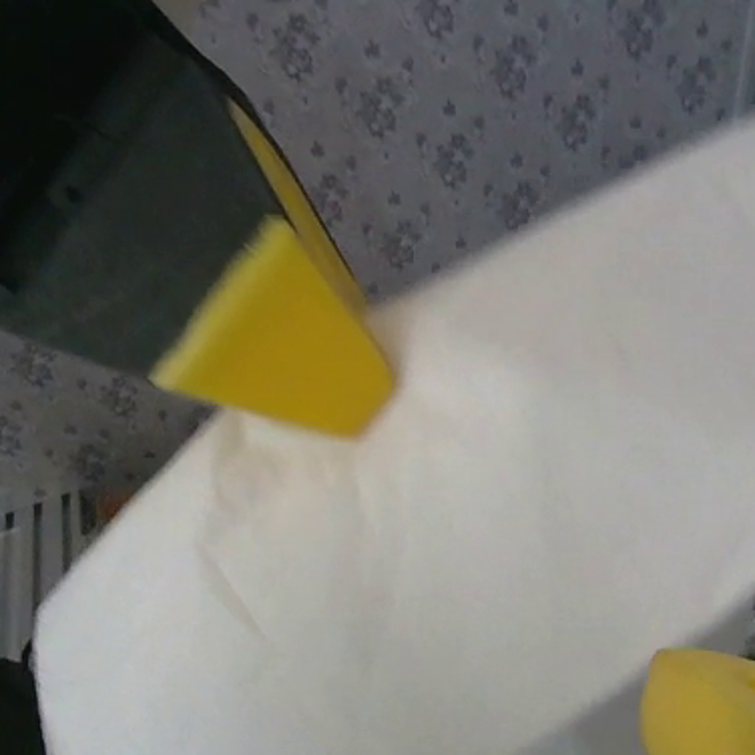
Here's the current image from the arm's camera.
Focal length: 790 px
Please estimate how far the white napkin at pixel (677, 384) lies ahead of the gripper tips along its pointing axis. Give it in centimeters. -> That'd be 4.5 cm.
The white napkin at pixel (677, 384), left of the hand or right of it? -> The white napkin at pixel (677, 384)? right.
